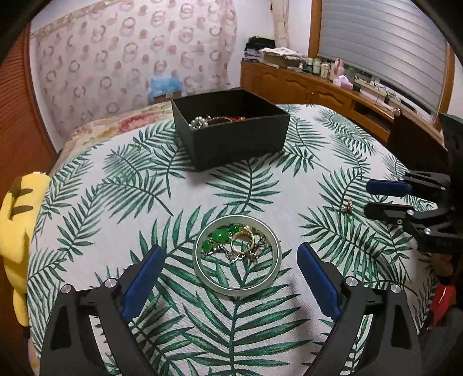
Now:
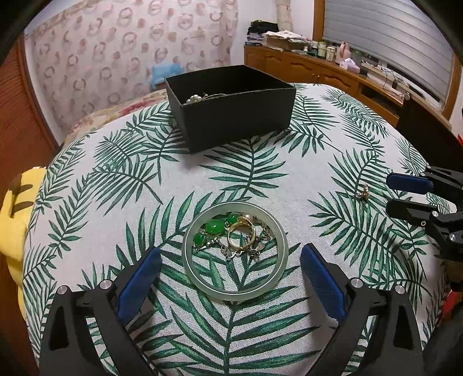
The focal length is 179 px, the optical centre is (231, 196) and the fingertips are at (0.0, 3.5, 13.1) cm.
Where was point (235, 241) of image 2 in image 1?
[237, 247]
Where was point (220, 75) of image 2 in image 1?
[223, 100]
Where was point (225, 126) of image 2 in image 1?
[228, 149]
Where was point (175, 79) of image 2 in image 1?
[183, 101]
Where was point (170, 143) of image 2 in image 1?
[177, 160]
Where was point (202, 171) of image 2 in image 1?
[207, 188]
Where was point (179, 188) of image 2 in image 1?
[187, 202]
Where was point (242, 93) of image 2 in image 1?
[245, 120]
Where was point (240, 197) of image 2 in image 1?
[241, 211]
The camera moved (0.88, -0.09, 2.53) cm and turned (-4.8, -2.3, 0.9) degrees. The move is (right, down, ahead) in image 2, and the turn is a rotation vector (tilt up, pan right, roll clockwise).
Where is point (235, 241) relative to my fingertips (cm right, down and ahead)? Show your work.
Match in image 1: (237, 247)
Lens distortion: small
Without the rotation = (237, 247) rotated by (4.8, 2.3, -0.9) degrees = (245, 231)
Shift in x = 245 - 235 = 10 px
Pixels from centre = 245 - 231 = 14 px
Depth = (focal length * move right - pixels from centre * move ahead) / shift = (179 * 0.88 - 14 * 2.53) / 10 = (157.52 - 35.42) / 10 = 122.1 / 10 = 12.2 cm
Right of the camera = (x - centre x) * depth / focal length = (235 - 231) * 12.2 / 179 = 0.3 cm
Down from the camera = (y - centre y) * depth / focal length = (241 - 196) * 12.2 / 179 = 3.1 cm
From the fingertips = (right, down, depth) - fingertips = (0.3, 3.1, 12.2) - (0.0, 3.5, 13.1) = (0.3, -0.4, -0.9) cm
Would the fingertips close on that exact spot? yes
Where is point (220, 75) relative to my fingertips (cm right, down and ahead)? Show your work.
Match in image 1: (223, 100)
Lens distortion: too large to triangulate
Depth by eye ≈ 22.7 cm
Right of the camera ≈ -1.6 cm
Down from the camera ≈ -18.5 cm
From the fingertips = (right, down, depth) - fingertips = (-1.6, -18.5, 22.7) - (0.0, 3.5, 13.1) = (-1.6, -22.0, 9.6) cm
Would the fingertips close on that exact spot? no
